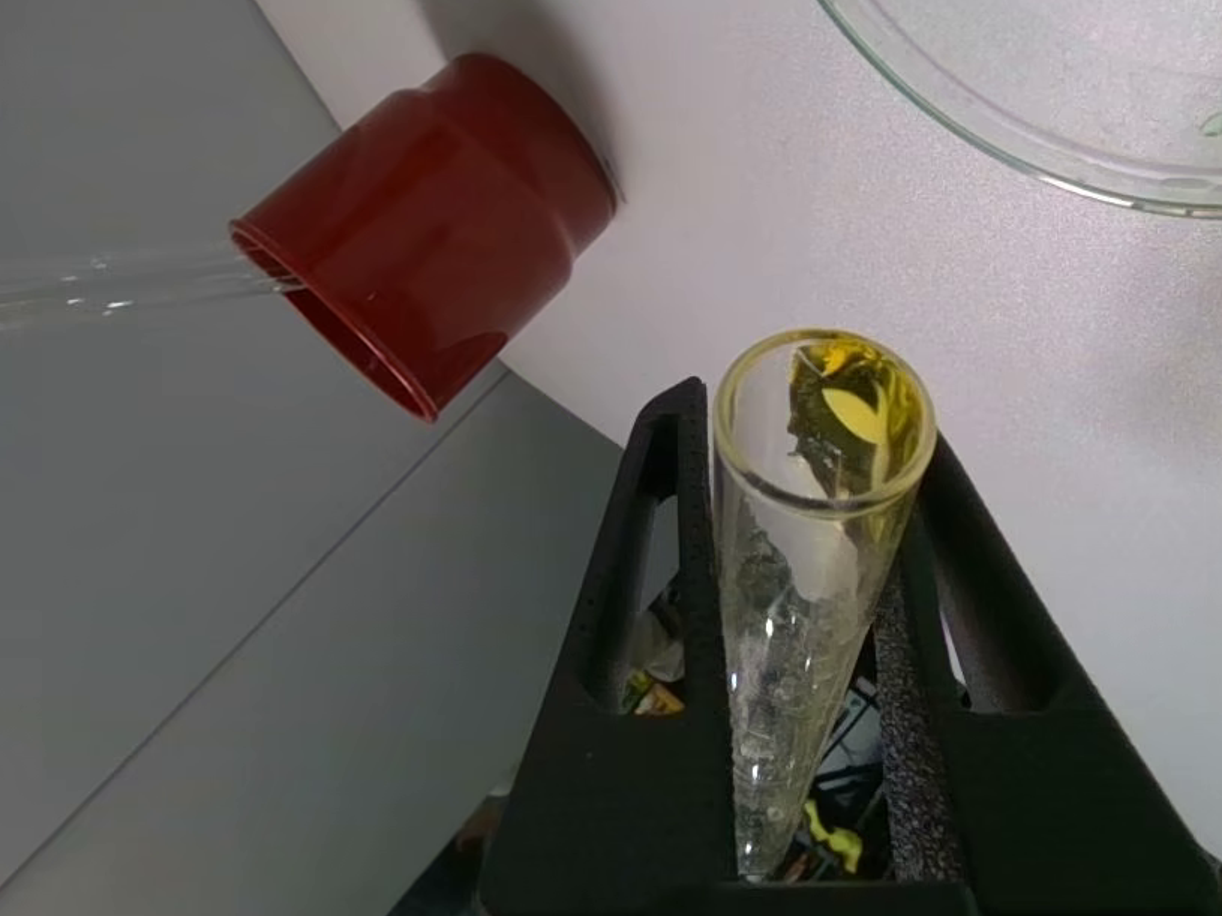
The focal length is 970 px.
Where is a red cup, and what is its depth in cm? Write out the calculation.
Location: (431, 225)
Edge pixels: (348, 129), (532, 313)
Size in the image = √((532 − 348)² + (313 − 129)²) = 260 px
Actual size ≈ 7.5 cm
Depth = focal length × actual size / size in the image = 970 × 7.5 / 260 = 28.0 cm
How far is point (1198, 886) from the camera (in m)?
0.07
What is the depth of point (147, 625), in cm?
52.5
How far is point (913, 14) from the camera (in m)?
0.12
